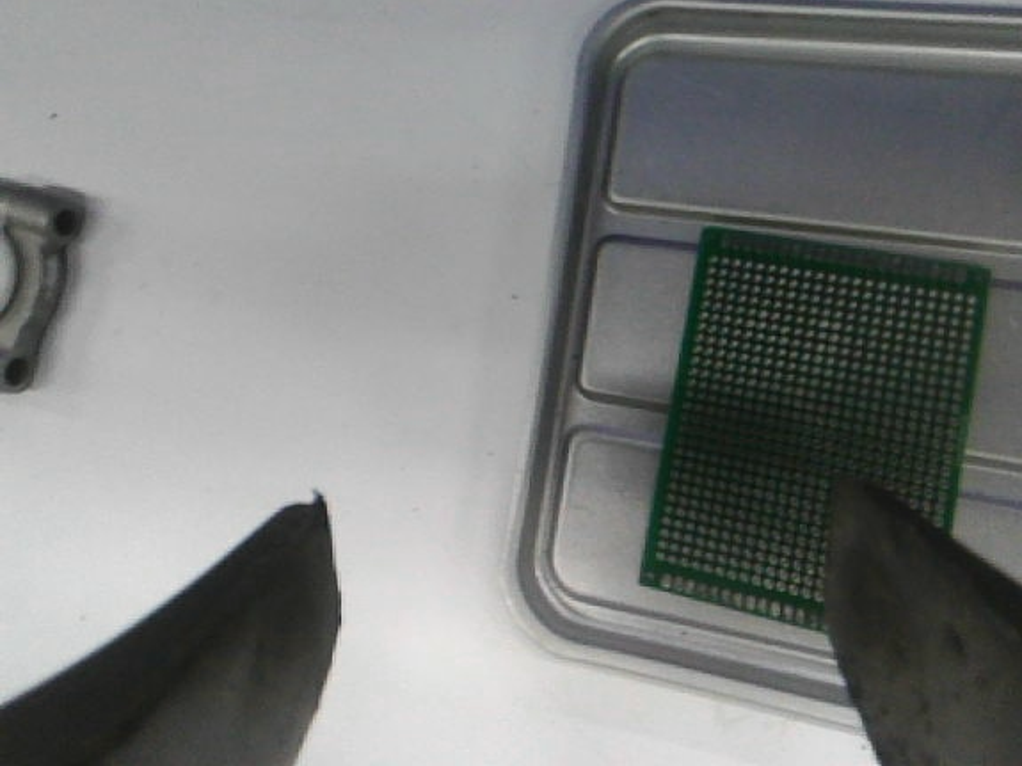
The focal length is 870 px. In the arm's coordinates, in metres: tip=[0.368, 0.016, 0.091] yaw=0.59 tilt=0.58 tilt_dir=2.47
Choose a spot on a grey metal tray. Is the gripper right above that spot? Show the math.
Grey metal tray: pixel (969, 135)
Spot straight below the gripper: (655, 527)
Gap right in the picture ≈ 0.072 m
Gap up in the picture ≈ 0.082 m
Picture right, in the arm's axes = (cos(yaw), sin(yaw)) = (cos(0.59), sin(0.59)) = (0.831, 0.556)
Picture up, in the arm's axes = (-sin(yaw), cos(yaw)) = (-0.556, 0.831)
Move = gap right · picture right + gap up · picture up = 0.072 · (0.831, 0.556) + 0.082 · (-0.556, 0.831) = (0.014, 0.108) m
Target = tip + move = (0.368, 0.016) + (0.014, 0.108) = (0.382, 0.124) m
Distance to move = √(0.014² + 0.108²) = 0.109 m
Lined up (within 0.02 m)? 0.109 ≥ 0.02, so no
